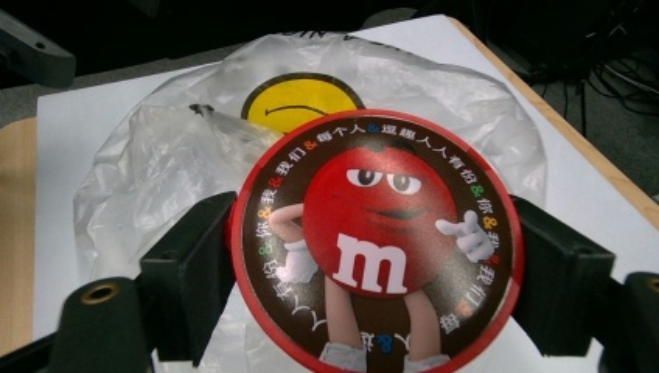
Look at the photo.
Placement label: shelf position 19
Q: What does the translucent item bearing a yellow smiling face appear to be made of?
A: Thin, translucent plastic.
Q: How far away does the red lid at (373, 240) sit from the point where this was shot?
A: 7.7 centimeters
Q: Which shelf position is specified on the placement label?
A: The specified shelf position is 19.
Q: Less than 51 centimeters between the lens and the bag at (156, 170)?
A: yes
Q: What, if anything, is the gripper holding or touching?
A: The gripper appears to be holding a round, red-rimmed object decorated with a cartoon character.
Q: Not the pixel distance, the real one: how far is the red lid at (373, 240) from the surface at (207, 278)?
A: 3.8 centimeters
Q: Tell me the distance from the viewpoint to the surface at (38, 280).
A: 25.7 centimeters
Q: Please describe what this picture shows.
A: Two black gripper jaws are positioned on either side of a round object printed with a red M&M's character, with a crumpled translucent plastic bag behind it on a white surface.
